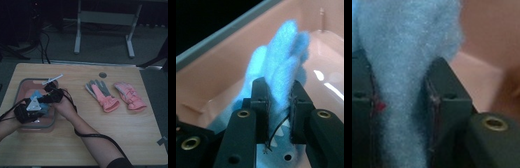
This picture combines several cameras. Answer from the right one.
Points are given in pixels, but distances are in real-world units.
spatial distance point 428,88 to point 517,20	7.1 centimeters
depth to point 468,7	14.3 centimeters
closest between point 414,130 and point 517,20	point 414,130
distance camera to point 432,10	9.5 centimeters
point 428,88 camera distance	8.5 centimeters
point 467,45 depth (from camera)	17.6 centimeters
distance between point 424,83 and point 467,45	8.8 centimeters
